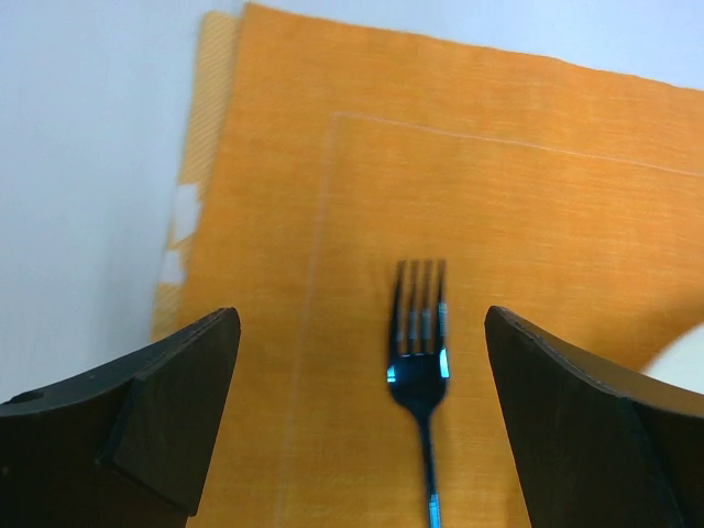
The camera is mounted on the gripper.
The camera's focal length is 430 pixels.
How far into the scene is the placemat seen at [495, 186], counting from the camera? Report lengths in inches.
Around 7.5in
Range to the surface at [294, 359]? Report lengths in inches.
Around 6.3in
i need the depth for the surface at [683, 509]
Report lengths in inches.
Around 2.4in
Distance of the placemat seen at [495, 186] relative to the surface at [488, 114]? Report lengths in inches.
Around 1.4in
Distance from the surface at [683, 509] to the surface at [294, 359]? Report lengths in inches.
Around 4.8in
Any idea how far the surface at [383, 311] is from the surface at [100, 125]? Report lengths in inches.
Around 5.5in
